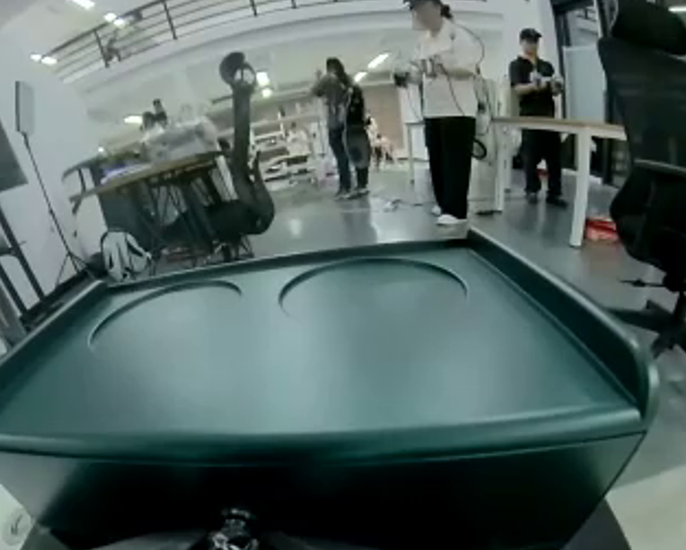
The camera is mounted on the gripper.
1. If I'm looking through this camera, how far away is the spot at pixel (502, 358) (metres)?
Somewhere near 0.11 metres.
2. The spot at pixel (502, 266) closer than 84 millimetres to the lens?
no
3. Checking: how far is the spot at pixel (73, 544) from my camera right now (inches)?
I'd estimate 3 inches.
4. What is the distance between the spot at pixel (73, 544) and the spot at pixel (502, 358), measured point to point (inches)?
Just about 8 inches.
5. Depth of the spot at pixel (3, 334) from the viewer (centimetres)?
Roughly 25 centimetres from the viewpoint.
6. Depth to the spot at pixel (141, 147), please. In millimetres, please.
Maybe 2271 millimetres.
